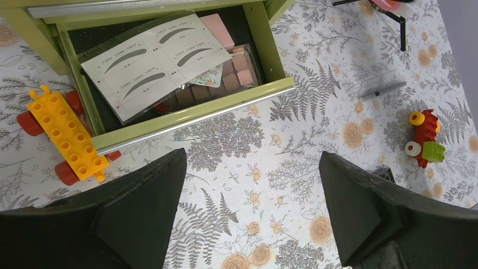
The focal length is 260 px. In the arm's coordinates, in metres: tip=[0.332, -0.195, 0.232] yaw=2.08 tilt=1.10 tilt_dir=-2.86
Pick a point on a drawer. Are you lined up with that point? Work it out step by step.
Drawer: at (114, 136)
Spot straight below the gripper: (189, 167)
Gap right in the picture ≈ -0.086 m
Gap up in the picture ≈ 0.027 m
Picture right, in the arm's axes = (cos(yaw), sin(yaw)) = (cos(2.08), sin(2.08)) = (-0.487, 0.873)
Picture up, in the arm's axes = (-sin(yaw), cos(yaw)) = (-0.873, -0.487)
Move = gap right × picture right + gap up × picture up = -0.086 × (-0.487, 0.873) + 0.027 × (-0.873, -0.487) = (0.018, -0.088) m
New position = tip + move = (0.332, -0.195) + (0.018, -0.088) = (0.350, -0.283) m
Distance to move = √(0.018² + (-0.088)²) = 0.090 m
Lined up (within 0.02 m)? 0.090 ≥ 0.02, so no
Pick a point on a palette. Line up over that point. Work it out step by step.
Palette: at (239, 74)
Spot straight below the gripper: (189, 167)
Gap right in the picture ≈ 0.053 m
Gap up in the picture ≈ 0.122 m
Picture right, in the arm's axes = (cos(yaw), sin(yaw)) = (cos(2.08), sin(2.08)) = (-0.487, 0.873)
Picture up, in the arm's axes = (-sin(yaw), cos(yaw)) = (-0.873, -0.487)
Move = gap right × picture right + gap up × picture up = 0.053 × (-0.487, 0.873) + 0.122 × (-0.873, -0.487) = (-0.132, -0.013) m
New position = tip + move = (0.332, -0.195) + (-0.132, -0.013) = (0.200, -0.208) m
Distance to move = √((-0.132)² + (-0.013)²) = 0.133 m
Lined up before moving (within 0.02 m)? 0.133 ≥ 0.02, so no
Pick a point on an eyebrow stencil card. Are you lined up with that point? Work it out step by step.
Eyebrow stencil card: at (143, 68)
Spot straight below the gripper: (189, 167)
Gap right in the picture ≈ -0.065 m
Gap up in the picture ≈ 0.109 m
Picture right, in the arm's axes = (cos(yaw), sin(yaw)) = (cos(2.08), sin(2.08)) = (-0.487, 0.873)
Picture up, in the arm's axes = (-sin(yaw), cos(yaw)) = (-0.873, -0.487)
Move = gap right × picture right + gap up × picture up = -0.065 × (-0.487, 0.873) + 0.109 × (-0.873, -0.487) = (-0.064, -0.110) m
New position = tip + move = (0.332, -0.195) + (-0.064, -0.110) = (0.268, -0.305) m
Distance to move = √((-0.064)² + (-0.110)²) = 0.127 m
Lined up (within 0.02 m)? 0.127 ≥ 0.02, so no
